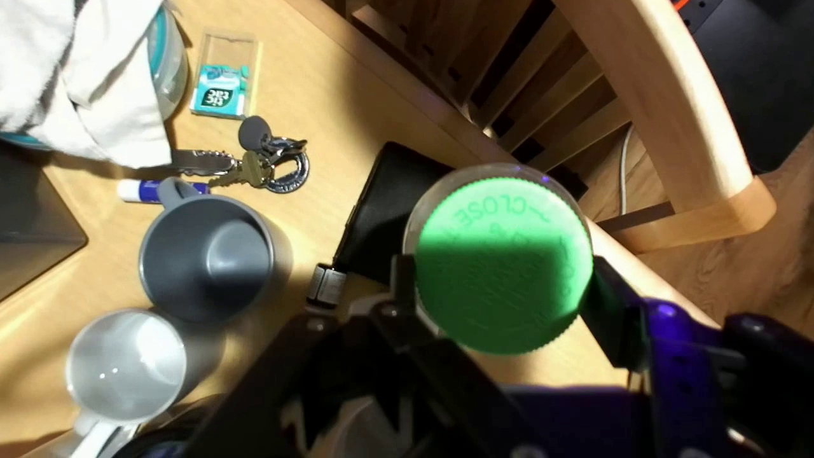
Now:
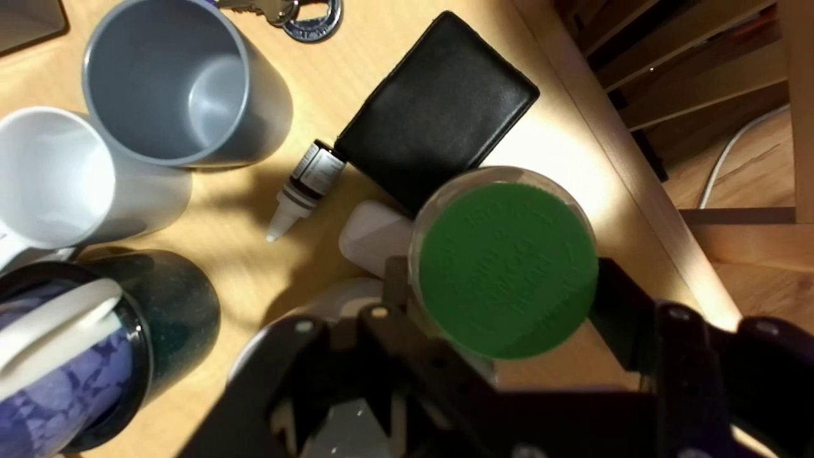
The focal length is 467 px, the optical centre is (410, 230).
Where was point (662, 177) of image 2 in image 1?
[579, 192]
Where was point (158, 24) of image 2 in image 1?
[183, 219]
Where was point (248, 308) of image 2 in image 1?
hidden
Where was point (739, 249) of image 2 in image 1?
[650, 240]
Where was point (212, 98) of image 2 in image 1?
[225, 258]
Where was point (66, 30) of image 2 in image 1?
[86, 242]
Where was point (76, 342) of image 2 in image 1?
out of view
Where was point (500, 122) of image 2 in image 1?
hidden
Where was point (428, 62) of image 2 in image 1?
[387, 181]
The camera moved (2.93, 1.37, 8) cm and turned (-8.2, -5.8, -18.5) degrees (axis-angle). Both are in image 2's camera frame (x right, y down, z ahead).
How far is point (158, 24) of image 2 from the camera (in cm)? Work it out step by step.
In image 1: (183, 219)
Lens distortion: small
Corrected for the turn = (183, 219) rotated by (8.2, 5.8, 18.5) degrees = (259, 91)
Parallax in x = 259 - 158 = 101 px
Pixels from centre = 259 - 410 = -151 px
Depth = (focal length * move right - pixels from centre * move ahead) / parallax = (467 * 2.93 - (-151) * 8) / 101 = (1368.31 - (-1208)) / 101 = 2576.31 / 101 = 25.5 cm
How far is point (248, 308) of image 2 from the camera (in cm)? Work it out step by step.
In image 1: hidden, so can't triangulate
Depth: about 33.3 cm
